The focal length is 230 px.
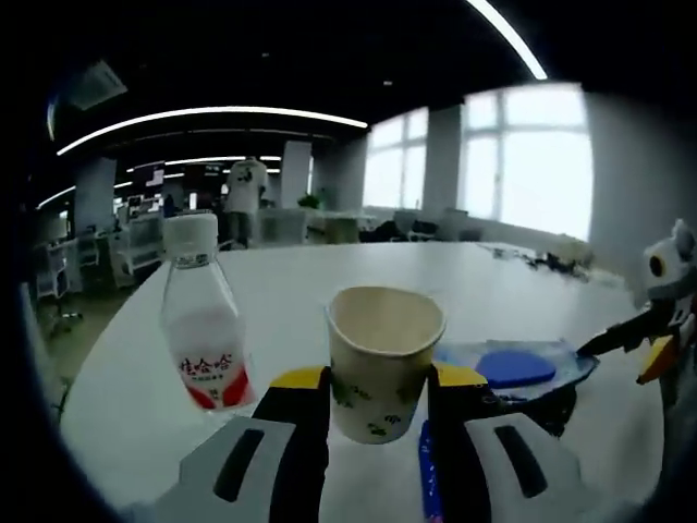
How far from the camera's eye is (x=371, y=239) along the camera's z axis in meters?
2.761

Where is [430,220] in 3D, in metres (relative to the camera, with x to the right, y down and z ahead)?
(0.840, -0.693, 3.210)

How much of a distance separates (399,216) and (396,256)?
2366mm

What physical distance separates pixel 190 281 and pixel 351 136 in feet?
18.705

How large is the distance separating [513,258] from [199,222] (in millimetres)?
1256

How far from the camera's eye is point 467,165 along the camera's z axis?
2.579 metres

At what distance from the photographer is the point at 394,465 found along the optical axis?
13.2cm

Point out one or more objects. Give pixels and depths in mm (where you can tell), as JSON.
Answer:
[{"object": "bottle", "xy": [204, 317], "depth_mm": 96}, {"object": "paper cup", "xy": [383, 354]}]

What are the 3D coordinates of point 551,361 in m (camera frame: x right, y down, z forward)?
(0.220, 0.113, 0.205)

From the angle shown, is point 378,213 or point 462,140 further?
point 378,213

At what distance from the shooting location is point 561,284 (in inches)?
25.54

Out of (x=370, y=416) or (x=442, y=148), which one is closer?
(x=370, y=416)

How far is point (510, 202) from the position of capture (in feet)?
7.132

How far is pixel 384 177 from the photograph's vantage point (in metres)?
4.006

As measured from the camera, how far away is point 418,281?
59.4cm

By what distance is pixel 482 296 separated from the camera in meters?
0.510

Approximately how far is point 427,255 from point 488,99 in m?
2.695

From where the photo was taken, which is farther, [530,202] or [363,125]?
[363,125]
